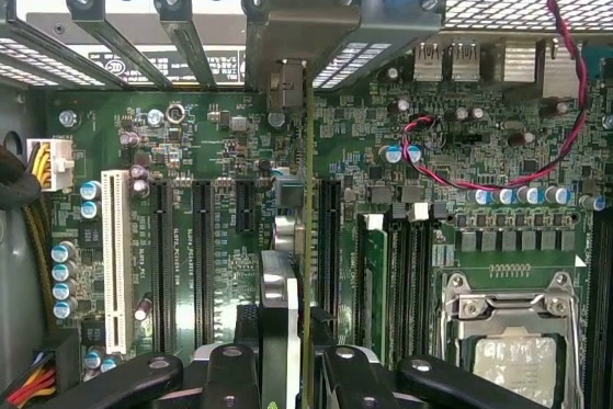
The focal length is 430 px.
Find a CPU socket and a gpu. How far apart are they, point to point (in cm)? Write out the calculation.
CPU socket: pixel (509, 339), depth ~ 21.7 cm
Gpu: pixel (282, 321), depth ~ 12.4 cm
Difference in the image plane ~ 12.7 cm
Depth difference = 21.7 - 12.4 = 9.3 cm
Straight-line distance = sqrt(difference in the image plane**2 + depth difference**2) = sqrt(12.7**2 + 9.3**2) = 15.7 cm
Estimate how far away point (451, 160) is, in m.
0.216
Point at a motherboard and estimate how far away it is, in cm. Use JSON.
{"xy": [184, 135], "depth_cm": 20.9}
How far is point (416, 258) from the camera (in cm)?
21.7
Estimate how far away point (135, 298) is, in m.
0.211
